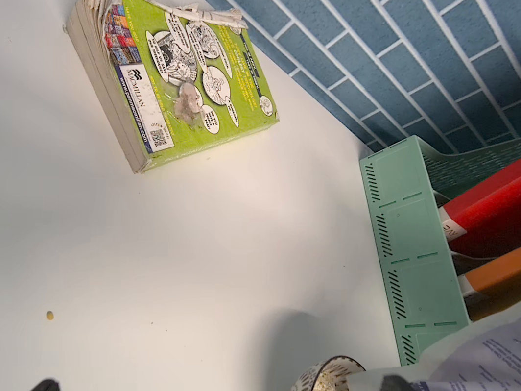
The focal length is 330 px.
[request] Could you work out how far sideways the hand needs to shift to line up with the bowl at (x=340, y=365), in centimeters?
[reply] right by 10.0
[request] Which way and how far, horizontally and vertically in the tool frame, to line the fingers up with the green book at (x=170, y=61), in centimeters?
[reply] left by 4.2 and up by 5.8
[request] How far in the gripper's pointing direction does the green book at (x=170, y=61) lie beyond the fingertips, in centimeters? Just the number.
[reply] 22.8
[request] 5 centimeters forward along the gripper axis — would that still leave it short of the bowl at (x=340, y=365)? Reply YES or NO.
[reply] YES
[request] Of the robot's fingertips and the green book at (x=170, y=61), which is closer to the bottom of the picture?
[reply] the robot's fingertips
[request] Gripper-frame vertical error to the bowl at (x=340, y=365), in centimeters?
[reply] down by 15.3
